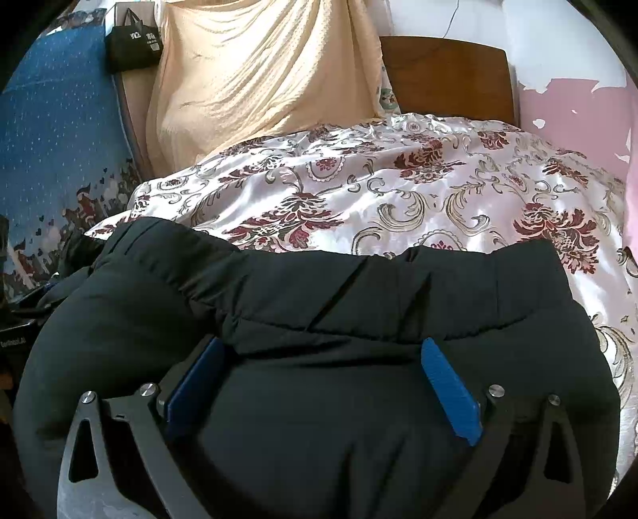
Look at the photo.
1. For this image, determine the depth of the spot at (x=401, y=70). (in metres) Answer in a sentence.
The estimated depth of the spot at (x=401, y=70) from the camera is 0.875m.
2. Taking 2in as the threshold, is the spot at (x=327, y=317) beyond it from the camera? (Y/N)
Y
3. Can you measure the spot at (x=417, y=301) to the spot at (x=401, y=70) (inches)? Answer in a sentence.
In the real scene, the spot at (x=417, y=301) and the spot at (x=401, y=70) are separated by 51.8in, point to point.
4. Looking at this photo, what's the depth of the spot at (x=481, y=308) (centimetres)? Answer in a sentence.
The range from the camera to the spot at (x=481, y=308) is 12.0cm.
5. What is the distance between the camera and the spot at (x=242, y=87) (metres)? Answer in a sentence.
Seen from the camera, the spot at (x=242, y=87) lies at a depth of 0.778m.
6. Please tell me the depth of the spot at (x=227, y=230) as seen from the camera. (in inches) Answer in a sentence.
The spot at (x=227, y=230) appears at a camera distance of 12.6in.
